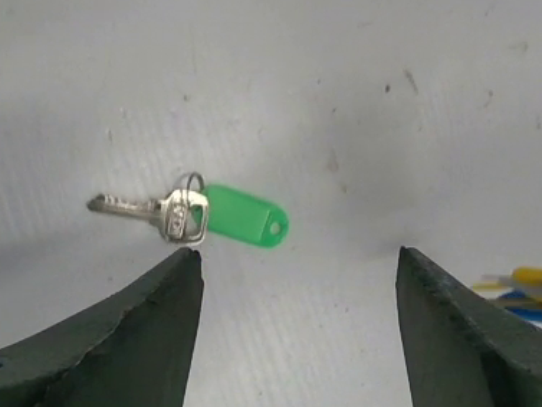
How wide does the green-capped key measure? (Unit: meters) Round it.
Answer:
roughly 0.02m
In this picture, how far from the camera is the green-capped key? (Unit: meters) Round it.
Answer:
roughly 0.27m
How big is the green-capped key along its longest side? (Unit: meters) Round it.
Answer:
roughly 0.04m
